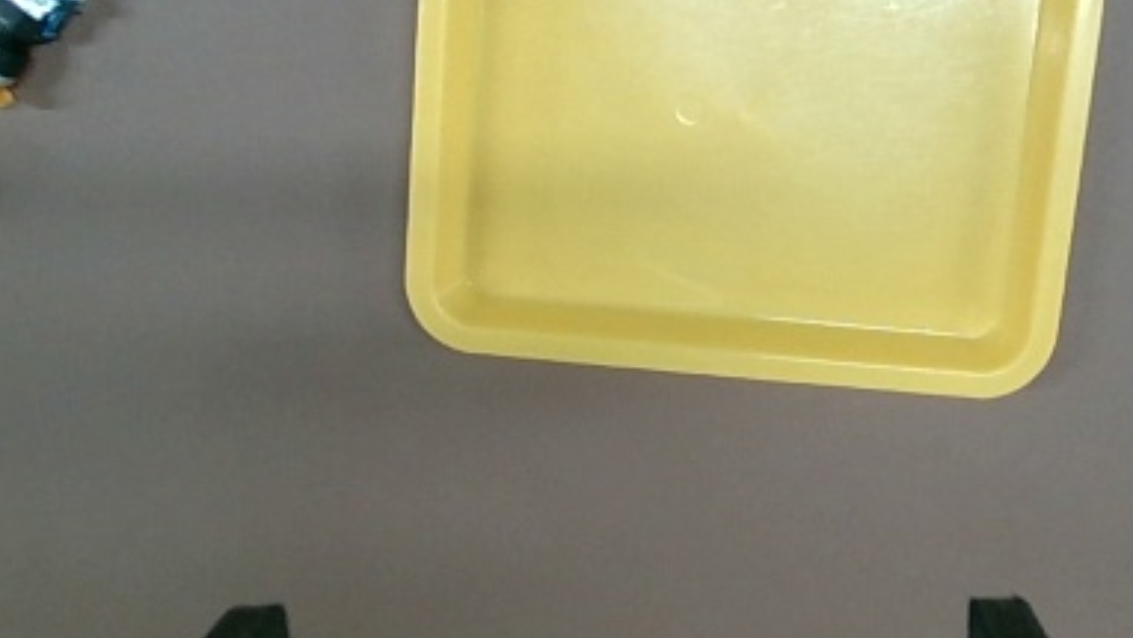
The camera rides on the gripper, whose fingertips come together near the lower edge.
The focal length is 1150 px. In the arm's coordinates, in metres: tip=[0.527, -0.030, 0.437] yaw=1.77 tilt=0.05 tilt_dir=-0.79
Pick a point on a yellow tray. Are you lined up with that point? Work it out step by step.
Yellow tray: at (754, 96)
Where the gripper would land: (712, 196)
Error right in the image: about 0.023 m
Error up in the image: about 0.052 m
Image right, in the arm's axes = (cos(yaw), sin(yaw)) = (cos(1.77), sin(1.77)) = (-0.198, 0.980)
Image up, in the arm's axes = (-sin(yaw), cos(yaw)) = (-0.980, -0.198)
Move = error right * image right + error up * image up = 0.023 * (-0.198, 0.980) + 0.052 * (-0.980, -0.198) = (-0.056, 0.012) m
New position = tip + move = (0.527, -0.030) + (-0.056, 0.012) = (0.471, -0.018) m
Distance to move = sqrt((-0.056)^2 + 0.012^2) = 0.057 m
Lined up (within 0.02 m)? 0.057 >= 0.02, so no
